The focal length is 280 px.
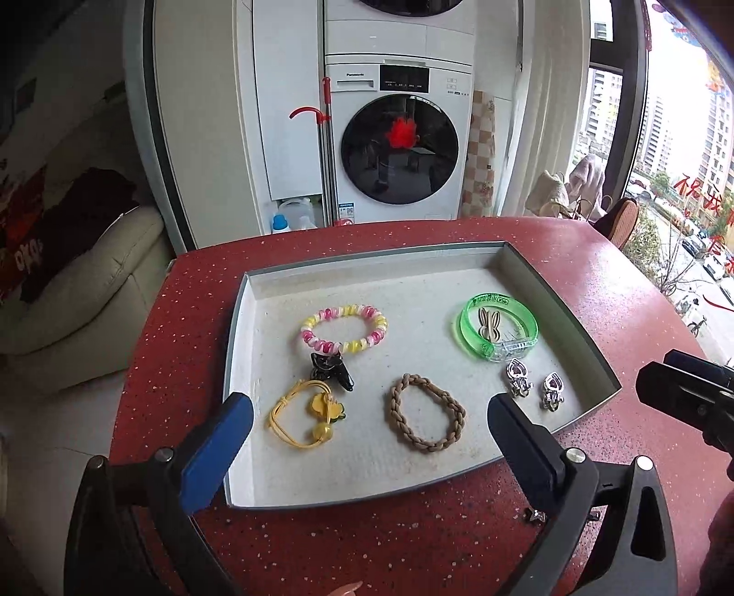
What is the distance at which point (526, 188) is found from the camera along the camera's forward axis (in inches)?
39.76

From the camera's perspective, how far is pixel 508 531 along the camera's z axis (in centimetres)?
12.7

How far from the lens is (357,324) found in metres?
0.251

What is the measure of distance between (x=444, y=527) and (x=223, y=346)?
0.235m

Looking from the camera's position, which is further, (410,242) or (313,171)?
(313,171)

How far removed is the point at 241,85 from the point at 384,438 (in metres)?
0.886

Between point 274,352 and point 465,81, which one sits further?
point 465,81

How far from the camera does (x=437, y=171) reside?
109.9 cm

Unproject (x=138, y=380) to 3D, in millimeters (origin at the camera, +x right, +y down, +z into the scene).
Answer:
(-230, 66, 205)

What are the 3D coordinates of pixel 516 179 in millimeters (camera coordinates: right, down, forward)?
(651, -601, 1037)

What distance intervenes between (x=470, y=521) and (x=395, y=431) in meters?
0.083

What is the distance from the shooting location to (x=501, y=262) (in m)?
0.303

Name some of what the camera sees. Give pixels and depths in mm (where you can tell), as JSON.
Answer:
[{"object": "tray", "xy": [601, 366], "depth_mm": 178}, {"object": "braided bracelet", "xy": [426, 412]}]

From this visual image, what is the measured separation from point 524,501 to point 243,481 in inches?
7.28

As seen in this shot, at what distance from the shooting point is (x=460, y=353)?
0.226 meters

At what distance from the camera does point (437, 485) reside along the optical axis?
0.156 metres

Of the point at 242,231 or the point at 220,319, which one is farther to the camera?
the point at 242,231

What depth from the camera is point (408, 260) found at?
0.953 feet
